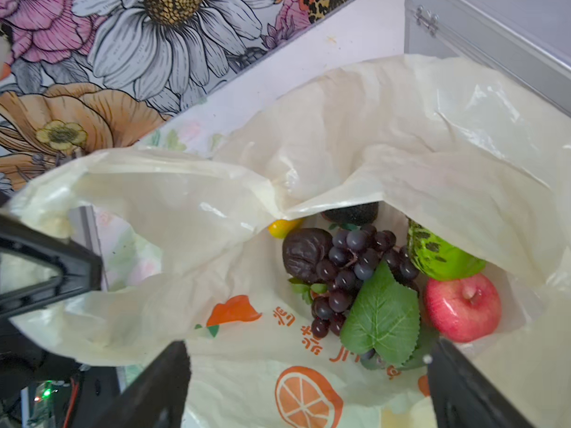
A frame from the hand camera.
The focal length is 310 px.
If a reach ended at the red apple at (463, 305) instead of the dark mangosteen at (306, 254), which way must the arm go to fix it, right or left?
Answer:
left
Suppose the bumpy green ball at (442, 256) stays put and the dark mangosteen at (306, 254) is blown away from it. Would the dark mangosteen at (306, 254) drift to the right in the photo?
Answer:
no
